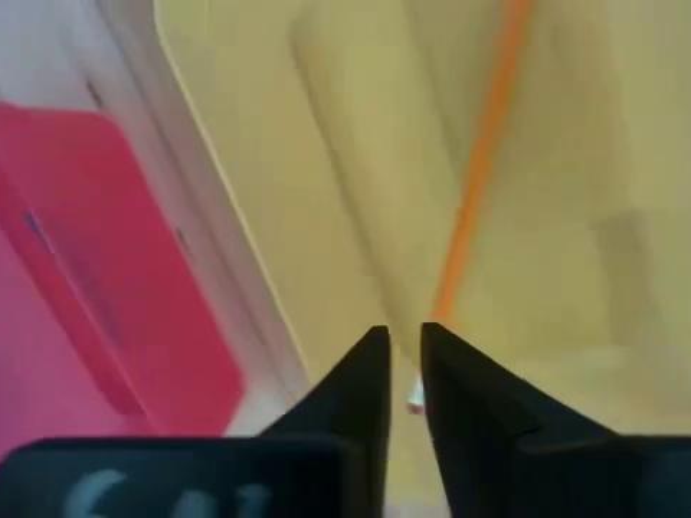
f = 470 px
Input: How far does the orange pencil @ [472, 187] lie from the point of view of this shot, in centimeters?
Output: 19.0 centimeters.
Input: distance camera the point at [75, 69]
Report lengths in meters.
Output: 0.223 meters.
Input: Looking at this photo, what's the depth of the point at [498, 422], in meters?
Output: 0.061 meters.
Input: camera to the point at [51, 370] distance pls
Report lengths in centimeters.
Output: 27.8 centimeters.
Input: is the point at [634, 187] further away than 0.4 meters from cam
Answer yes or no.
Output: No.
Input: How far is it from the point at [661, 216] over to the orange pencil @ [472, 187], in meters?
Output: 0.071 meters.
